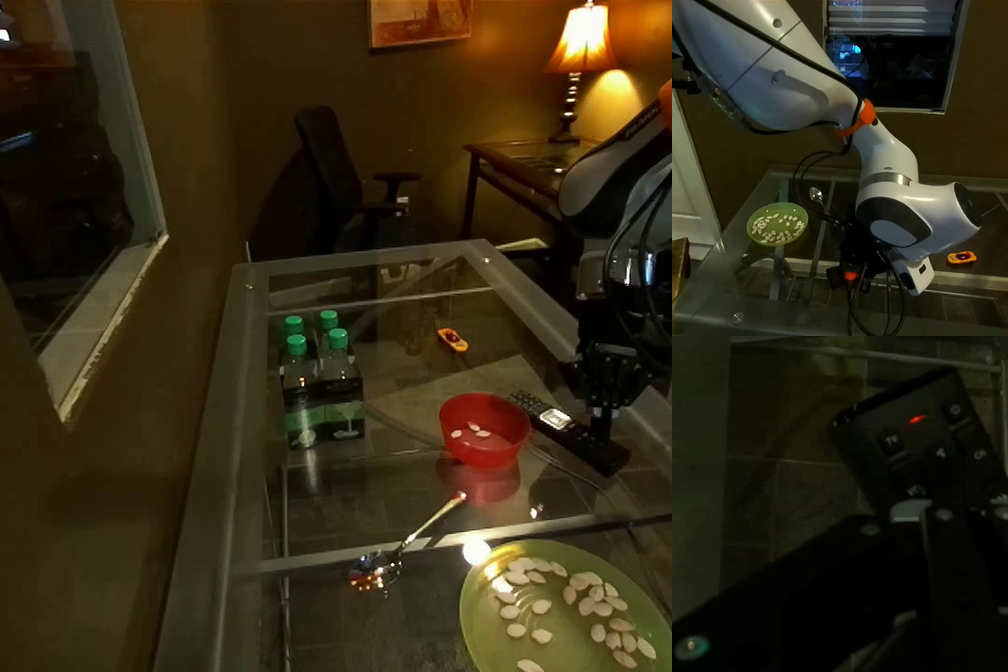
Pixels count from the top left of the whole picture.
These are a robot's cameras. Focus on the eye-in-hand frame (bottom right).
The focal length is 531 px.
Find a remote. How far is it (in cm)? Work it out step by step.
Position in the image: (916, 432)
Edge pixels: (860, 488), (983, 427)
Size in the image = √((983 - 860)² + (488 - 427)²) = 137 px
Physical size ≈ 4.8 cm
Distance from the camera = focal length · physical size / size in the image = 531 · 4.8 / 137 = 18.6 cm
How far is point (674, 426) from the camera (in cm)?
19.9
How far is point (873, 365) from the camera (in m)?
1.029
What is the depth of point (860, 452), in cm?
17.3
